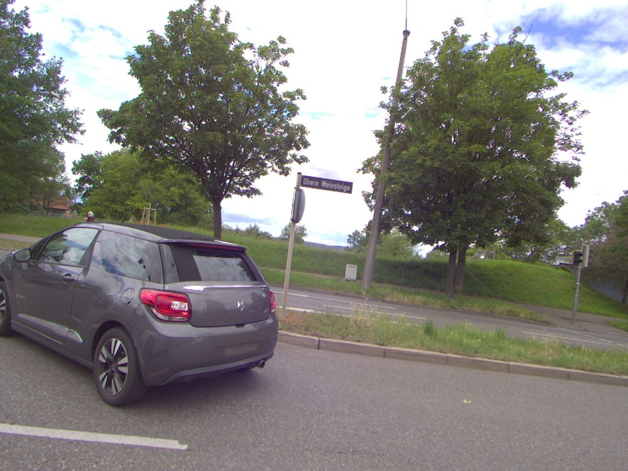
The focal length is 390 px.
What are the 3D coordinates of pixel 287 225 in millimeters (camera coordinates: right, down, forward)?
(-4574, -1687, 67359)

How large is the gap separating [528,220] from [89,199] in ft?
168

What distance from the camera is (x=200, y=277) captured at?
313cm

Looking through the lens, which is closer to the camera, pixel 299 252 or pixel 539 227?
pixel 539 227

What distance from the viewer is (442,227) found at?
603 inches

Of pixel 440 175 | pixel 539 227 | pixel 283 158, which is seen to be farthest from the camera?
pixel 539 227

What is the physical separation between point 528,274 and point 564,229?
158ft

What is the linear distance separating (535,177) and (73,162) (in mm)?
64246

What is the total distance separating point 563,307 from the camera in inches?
863

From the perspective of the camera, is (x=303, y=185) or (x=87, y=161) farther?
(x=87, y=161)

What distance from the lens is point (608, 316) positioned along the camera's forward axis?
21582 millimetres

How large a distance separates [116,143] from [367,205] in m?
13.3

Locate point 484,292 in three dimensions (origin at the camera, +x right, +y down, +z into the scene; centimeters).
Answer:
(977, 314, 2202)

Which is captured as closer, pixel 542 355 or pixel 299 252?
pixel 542 355

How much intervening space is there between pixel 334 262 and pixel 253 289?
19.7m

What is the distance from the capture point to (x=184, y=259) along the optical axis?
10.2 feet

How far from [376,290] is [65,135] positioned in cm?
2273

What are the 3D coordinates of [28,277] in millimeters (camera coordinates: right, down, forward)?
(-3067, 438, 4209)

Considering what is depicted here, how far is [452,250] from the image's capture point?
1620cm

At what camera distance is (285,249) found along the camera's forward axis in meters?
23.4

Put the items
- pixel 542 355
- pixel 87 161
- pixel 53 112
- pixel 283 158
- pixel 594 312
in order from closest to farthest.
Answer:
1. pixel 542 355
2. pixel 283 158
3. pixel 594 312
4. pixel 53 112
5. pixel 87 161

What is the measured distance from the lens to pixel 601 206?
60.7 m

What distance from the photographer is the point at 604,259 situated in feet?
80.7
